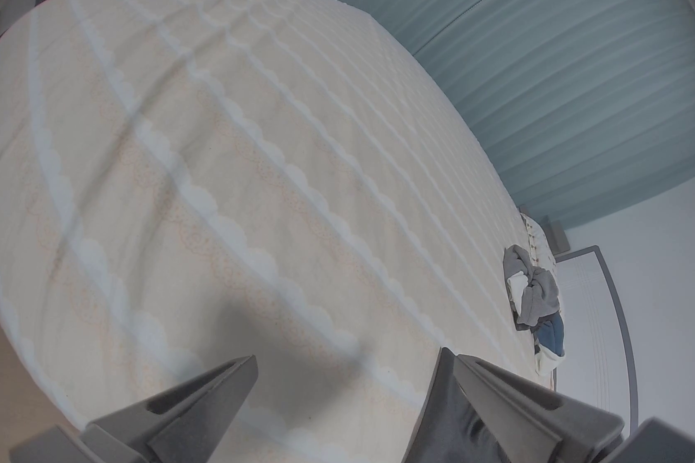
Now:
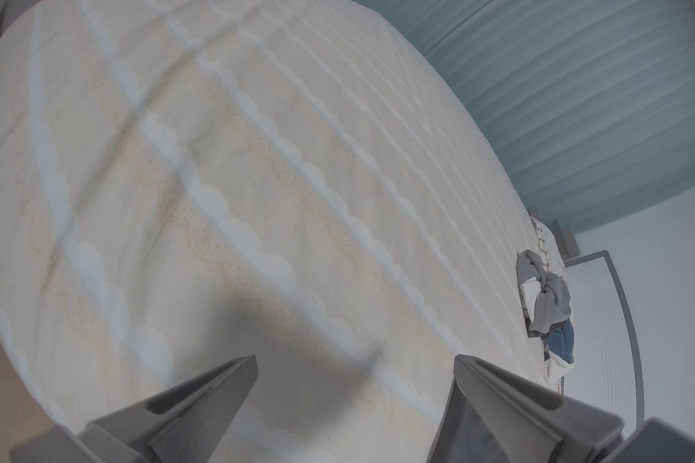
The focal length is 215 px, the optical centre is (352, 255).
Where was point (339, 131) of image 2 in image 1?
[322, 133]
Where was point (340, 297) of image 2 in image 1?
[320, 286]
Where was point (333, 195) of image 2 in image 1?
[314, 193]
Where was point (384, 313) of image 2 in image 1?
[363, 303]
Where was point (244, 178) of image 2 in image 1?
[231, 179]
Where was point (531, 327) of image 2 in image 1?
[519, 320]
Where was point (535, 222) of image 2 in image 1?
[525, 218]
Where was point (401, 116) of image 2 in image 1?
[385, 117]
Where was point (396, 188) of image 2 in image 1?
[377, 186]
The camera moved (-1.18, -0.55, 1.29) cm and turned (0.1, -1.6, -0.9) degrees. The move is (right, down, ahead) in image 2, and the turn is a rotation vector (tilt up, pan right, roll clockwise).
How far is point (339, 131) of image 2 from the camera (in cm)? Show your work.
Same point in image 1: (322, 133)
Lens distortion: too large to triangulate
Estimated depth ≈ 19.8 cm
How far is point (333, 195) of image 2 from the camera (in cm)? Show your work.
Same point in image 1: (314, 193)
Lens distortion: small
Corrected for the turn = (314, 193) rotated by (-0.1, 1.6, 0.9) degrees = (321, 193)
Parallax in x = 321 - 333 = -12 px
Pixels from centre = 321 - 352 = -31 px
Depth = (focal length × move right - pixels from centre × move ahead) / parallax = (215 × (-1.18) - (-31) × 1.29) / (-12) = (-253.7 - (-39.99)) / (-12) = -213.71 / (-12) = 17.8 cm
